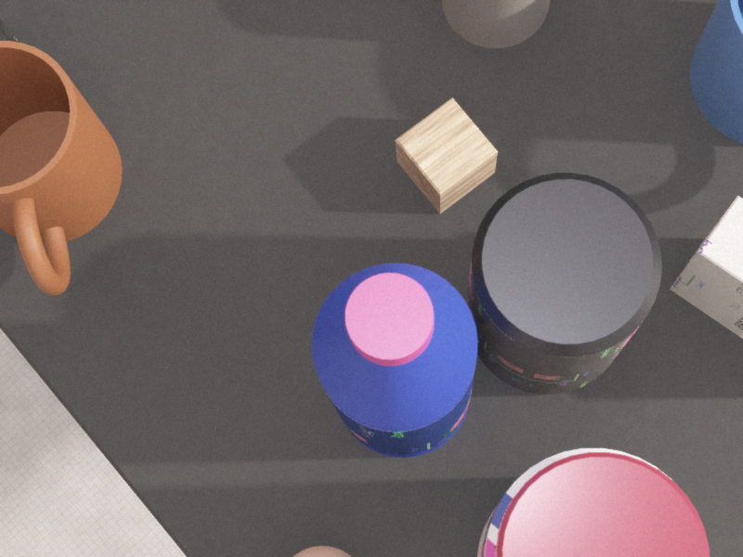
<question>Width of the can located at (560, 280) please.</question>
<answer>7.2 centimetres.</answer>
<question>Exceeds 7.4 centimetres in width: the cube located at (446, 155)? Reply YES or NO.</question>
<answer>NO.</answer>
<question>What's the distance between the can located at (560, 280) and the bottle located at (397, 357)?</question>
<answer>9.5 centimetres.</answer>
